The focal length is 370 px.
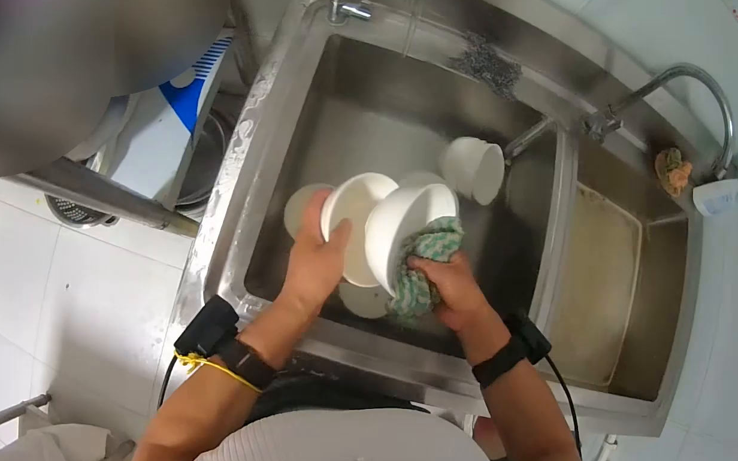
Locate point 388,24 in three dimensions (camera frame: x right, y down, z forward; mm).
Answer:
(46, -331, 530)

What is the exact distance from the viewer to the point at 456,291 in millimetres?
390

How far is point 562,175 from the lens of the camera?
0.54 meters

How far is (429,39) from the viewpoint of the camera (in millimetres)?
529

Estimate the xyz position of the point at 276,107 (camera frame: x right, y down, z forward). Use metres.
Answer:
(-0.120, -0.170, 0.473)

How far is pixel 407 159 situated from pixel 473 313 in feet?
1.25

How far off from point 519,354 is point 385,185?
241 mm

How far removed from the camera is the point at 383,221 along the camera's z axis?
0.36m

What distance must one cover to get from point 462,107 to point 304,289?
51.9 cm

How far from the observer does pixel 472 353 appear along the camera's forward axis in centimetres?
38.7

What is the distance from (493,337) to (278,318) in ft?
0.76

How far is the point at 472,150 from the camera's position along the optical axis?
672 millimetres

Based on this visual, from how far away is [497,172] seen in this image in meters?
0.71

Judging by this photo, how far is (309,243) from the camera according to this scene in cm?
36.5

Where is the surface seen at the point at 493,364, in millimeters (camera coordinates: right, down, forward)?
(141, 141, 368)

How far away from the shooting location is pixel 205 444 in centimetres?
24.1
